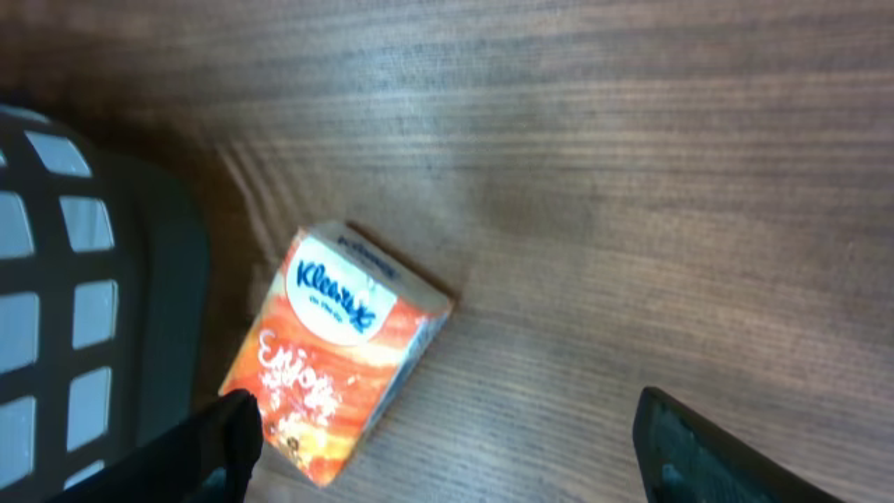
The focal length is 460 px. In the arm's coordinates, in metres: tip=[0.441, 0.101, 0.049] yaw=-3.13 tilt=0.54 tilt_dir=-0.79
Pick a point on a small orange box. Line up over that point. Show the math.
Small orange box: at (352, 316)
Where the gripper would land: (512, 344)
Gap right in the image ≈ -0.043 m
Gap up in the image ≈ 0.011 m
Image right, in the arm's axes = (cos(yaw), sin(yaw)) = (cos(-3.13), sin(-3.13)) = (-1.000, -0.012)
Image up, in the arm's axes = (-sin(yaw), cos(yaw)) = (0.012, -1.000)
Move = gap right * image right + gap up * image up = -0.043 * (-1.000, -0.012) + 0.011 * (0.012, -1.000) = (0.043, -0.010) m
Goal = tip + move = (0.441, 0.101) + (0.043, -0.010) = (0.484, 0.091) m
Length of the move = sqrt(0.043^2 + (-0.010)^2) = 0.044 m
Lined up before moving (within 0.02 m)? 0.044 >= 0.02, so no
